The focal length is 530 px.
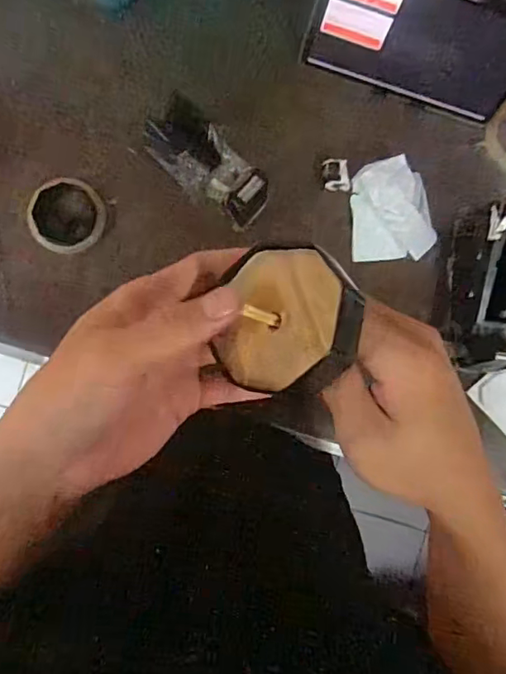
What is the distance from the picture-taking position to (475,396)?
0.691 meters

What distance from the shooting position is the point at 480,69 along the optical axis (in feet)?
1.957

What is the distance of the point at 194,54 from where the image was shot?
2.141 feet

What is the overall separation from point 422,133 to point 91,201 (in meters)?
0.429

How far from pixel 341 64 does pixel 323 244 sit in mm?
217

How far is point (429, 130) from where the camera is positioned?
0.677 metres

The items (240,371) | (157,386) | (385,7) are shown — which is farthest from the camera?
(385,7)

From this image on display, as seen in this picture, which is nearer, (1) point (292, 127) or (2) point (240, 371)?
(2) point (240, 371)

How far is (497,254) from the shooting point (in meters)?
0.606

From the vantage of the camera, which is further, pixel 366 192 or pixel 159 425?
pixel 366 192

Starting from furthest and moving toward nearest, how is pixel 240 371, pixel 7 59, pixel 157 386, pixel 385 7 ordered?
pixel 7 59, pixel 385 7, pixel 157 386, pixel 240 371

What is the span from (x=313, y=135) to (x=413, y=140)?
13.0cm

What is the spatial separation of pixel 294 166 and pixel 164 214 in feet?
0.593

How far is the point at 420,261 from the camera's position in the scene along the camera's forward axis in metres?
0.688

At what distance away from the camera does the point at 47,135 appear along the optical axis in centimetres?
65.3

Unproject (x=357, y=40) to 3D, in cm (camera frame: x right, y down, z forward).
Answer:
(12.1, -34.6, 61.2)

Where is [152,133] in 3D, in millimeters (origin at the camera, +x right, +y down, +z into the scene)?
(-122, -247, 635)

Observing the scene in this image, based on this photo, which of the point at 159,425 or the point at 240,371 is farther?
the point at 159,425

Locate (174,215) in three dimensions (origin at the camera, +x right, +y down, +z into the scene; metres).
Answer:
(-0.101, -0.155, 0.670)

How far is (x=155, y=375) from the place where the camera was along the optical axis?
0.281 metres

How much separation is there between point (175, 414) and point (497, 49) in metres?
0.551

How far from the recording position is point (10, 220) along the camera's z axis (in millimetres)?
658

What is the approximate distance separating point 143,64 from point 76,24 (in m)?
0.092
